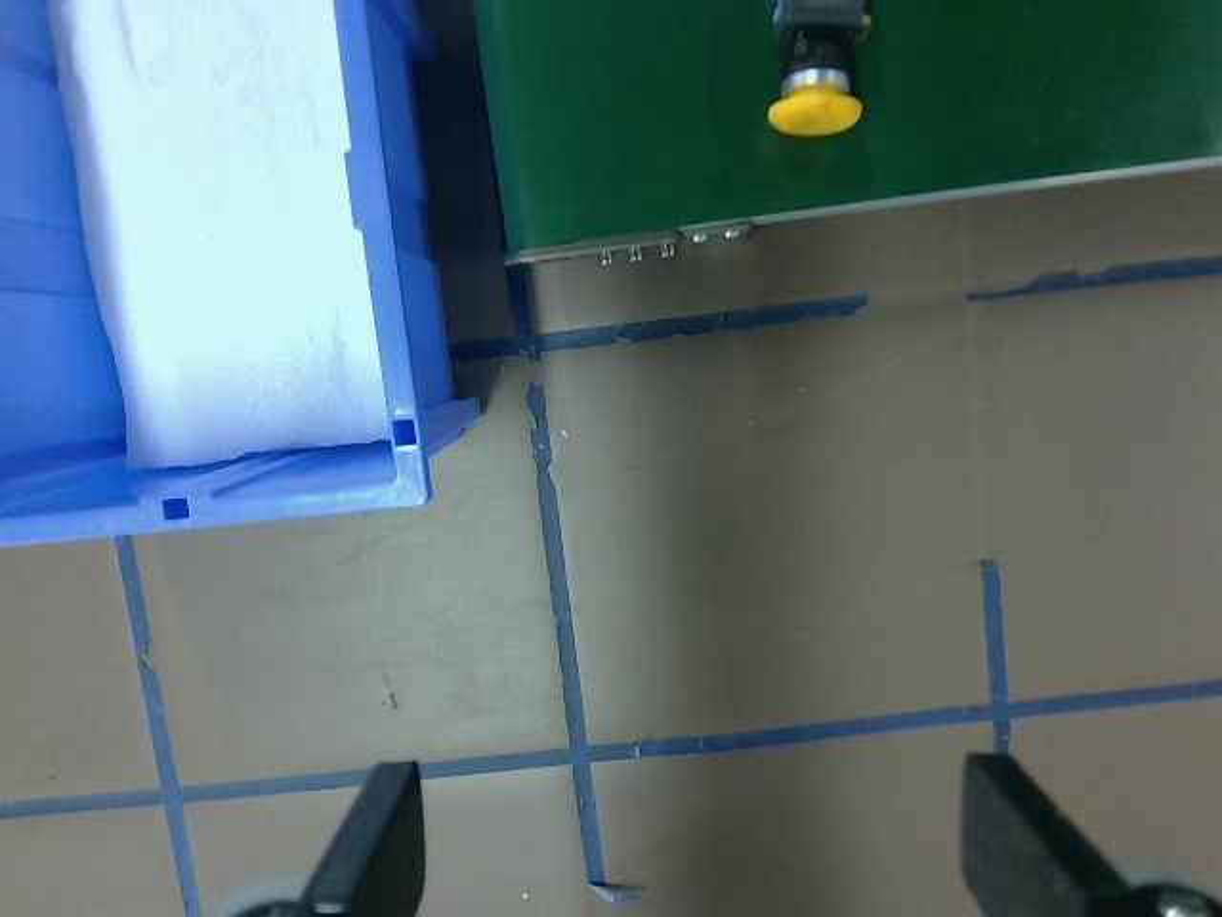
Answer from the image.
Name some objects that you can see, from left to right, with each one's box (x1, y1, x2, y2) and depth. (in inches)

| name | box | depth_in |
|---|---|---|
| blue plastic bin | [0, 0, 477, 546] | 16.4 |
| white foam sheet | [48, 0, 388, 466] | 17.1 |
| green board | [475, 0, 1222, 252] | 15.5 |
| yellow push button | [768, 84, 863, 138] | 14.6 |

